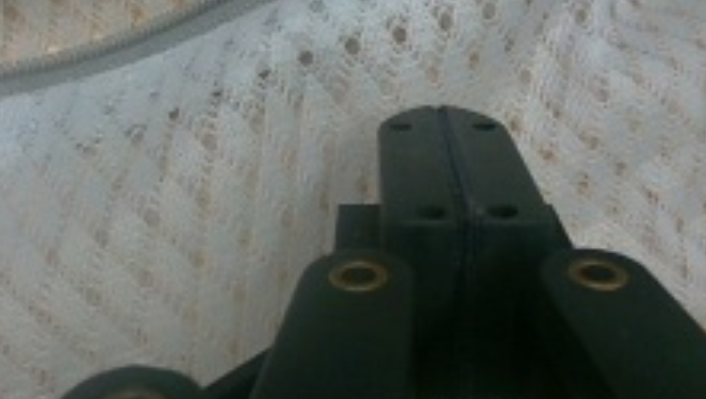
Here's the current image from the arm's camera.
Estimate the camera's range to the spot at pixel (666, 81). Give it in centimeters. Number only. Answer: 12.3
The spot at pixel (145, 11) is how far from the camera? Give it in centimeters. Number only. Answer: 11.5
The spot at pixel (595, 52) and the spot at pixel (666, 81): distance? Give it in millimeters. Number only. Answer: 14
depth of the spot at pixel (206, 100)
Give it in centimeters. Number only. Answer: 11.3
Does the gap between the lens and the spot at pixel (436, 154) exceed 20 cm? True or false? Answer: False.
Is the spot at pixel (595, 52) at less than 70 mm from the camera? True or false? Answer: False.
